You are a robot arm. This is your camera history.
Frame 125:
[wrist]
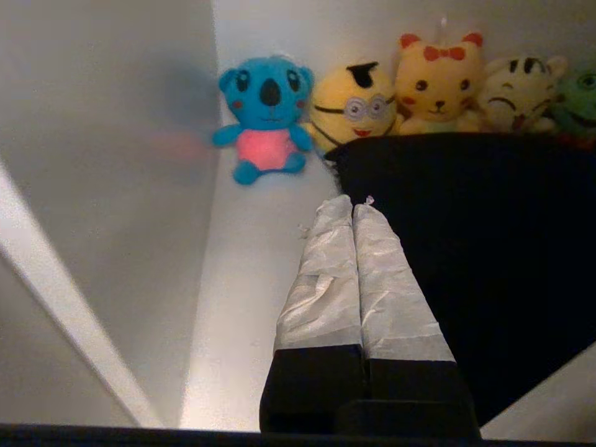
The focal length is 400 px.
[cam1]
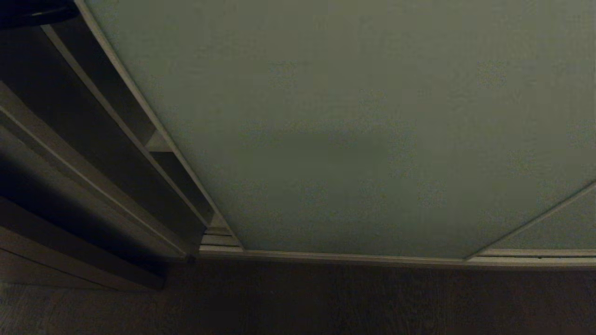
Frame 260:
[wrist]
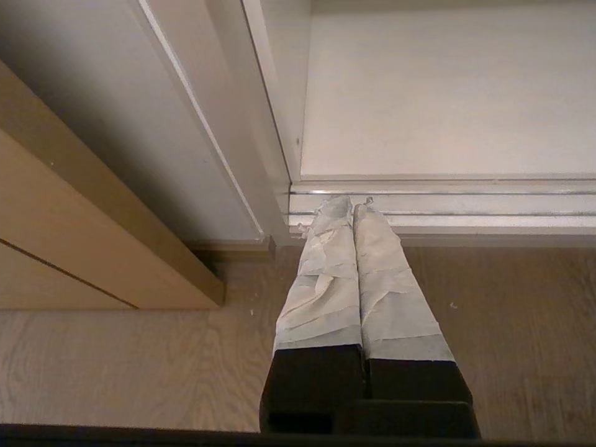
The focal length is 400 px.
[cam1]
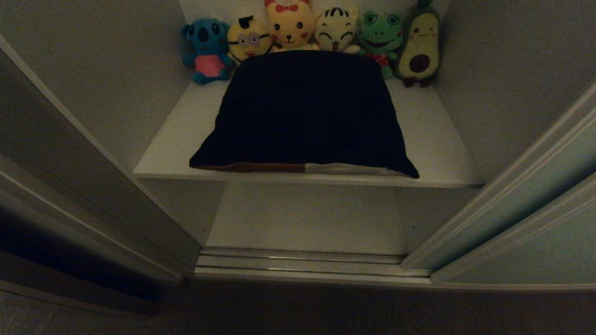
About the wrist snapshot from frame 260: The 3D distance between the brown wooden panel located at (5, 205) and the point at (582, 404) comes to 77 centimeters.
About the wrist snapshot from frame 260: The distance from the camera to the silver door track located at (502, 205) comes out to 69 centimeters.
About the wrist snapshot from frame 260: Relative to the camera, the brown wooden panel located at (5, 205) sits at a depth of 35 centimeters.
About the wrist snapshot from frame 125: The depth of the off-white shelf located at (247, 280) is 49 centimeters.
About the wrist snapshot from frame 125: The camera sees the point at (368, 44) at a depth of 57 centimeters.
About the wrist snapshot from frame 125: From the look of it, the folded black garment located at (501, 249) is 43 centimeters from the camera.
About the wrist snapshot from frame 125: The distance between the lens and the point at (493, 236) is 44 centimeters.
